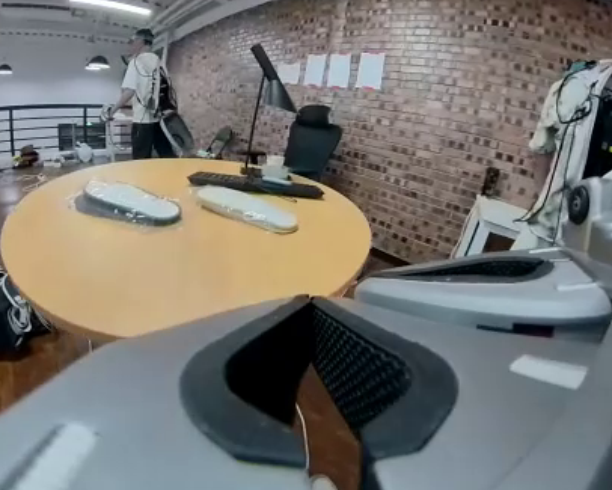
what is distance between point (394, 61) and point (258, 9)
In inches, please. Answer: roughly 75.9in
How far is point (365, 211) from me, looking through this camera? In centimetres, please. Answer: roughly 187.5cm
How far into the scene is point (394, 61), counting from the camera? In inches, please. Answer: roughly 50.0in
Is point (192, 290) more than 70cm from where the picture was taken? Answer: no
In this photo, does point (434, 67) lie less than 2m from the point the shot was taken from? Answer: yes
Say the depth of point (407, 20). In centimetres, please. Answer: roughly 106.8cm
